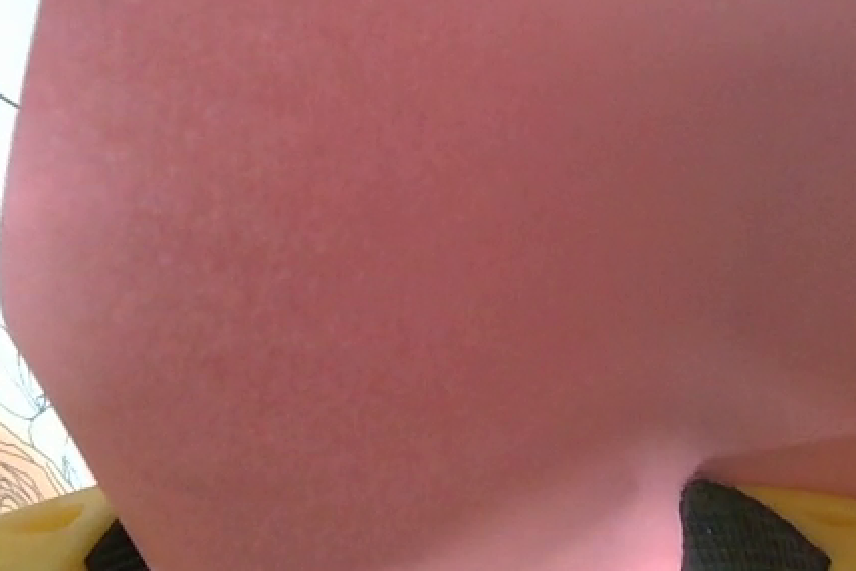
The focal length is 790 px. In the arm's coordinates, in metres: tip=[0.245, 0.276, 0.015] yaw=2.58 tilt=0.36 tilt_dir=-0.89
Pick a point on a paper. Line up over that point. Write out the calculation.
Paper: pixel (493, 133)
Going straight down, the gripper lands at: (447, 511)
Offset right in the image ≈ 0.005 m
Offset up in the image ≈ 0.046 m
Image right, in the arm's axes = (cos(yaw), sin(yaw)) = (cos(2.58), sin(2.58)) = (-0.846, 0.533)
Image up, in the arm's axes = (-sin(yaw), cos(yaw)) = (-0.533, -0.846)
Move = offset right × image right + offset up × image up = 0.005 × (-0.846, 0.533) + 0.046 × (-0.533, -0.846) = (-0.029, -0.036) m
Target = tip + move = (0.245, 0.276) + (-0.029, -0.036) = (0.216, 0.240) m
Distance to move = √((-0.029)² + (-0.036)²) = 0.046 m
Lined up already (within 0.02 m)? 0.046 ≥ 0.02, so no
